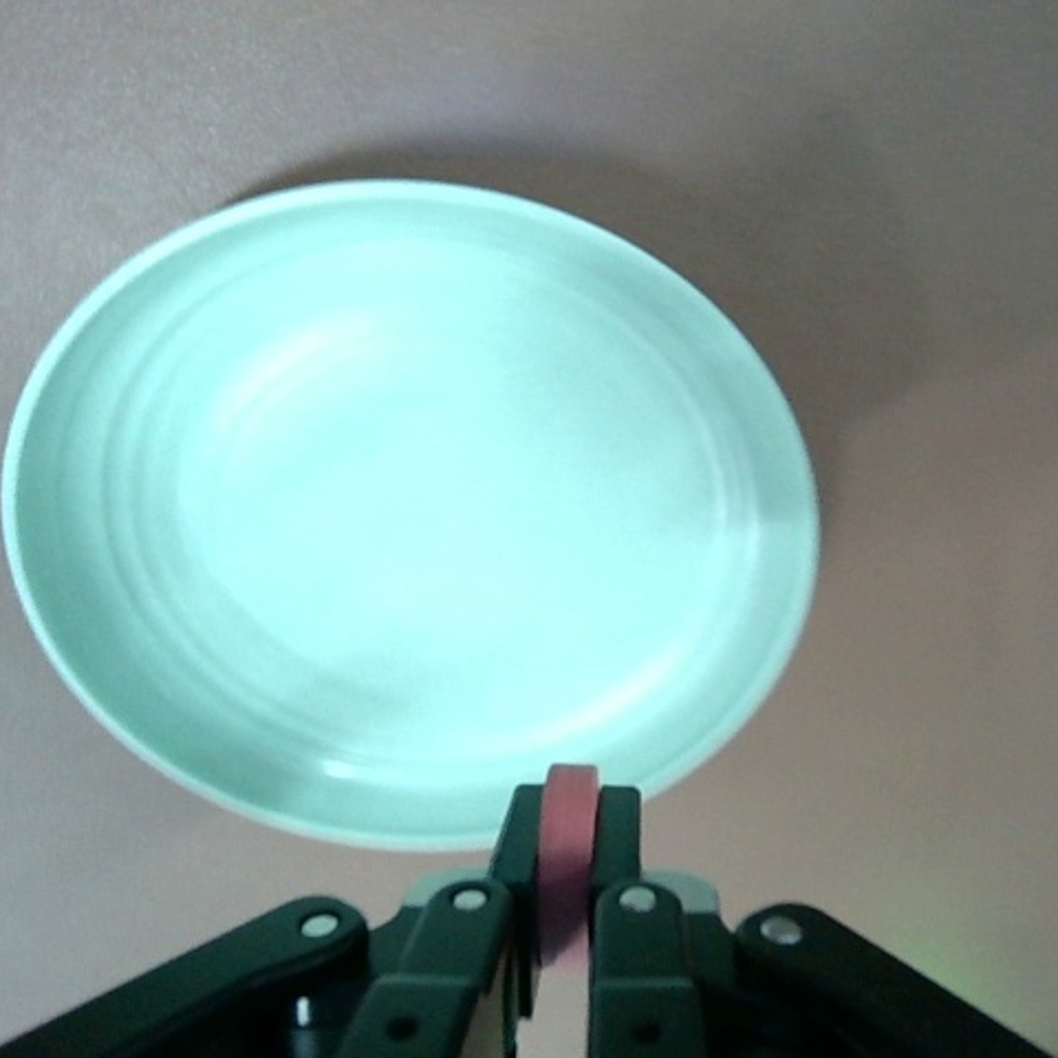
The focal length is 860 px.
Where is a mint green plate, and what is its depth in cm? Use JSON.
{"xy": [408, 497], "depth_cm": 23.0}
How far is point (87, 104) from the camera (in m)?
0.18
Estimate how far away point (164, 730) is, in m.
0.24
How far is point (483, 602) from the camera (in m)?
0.25
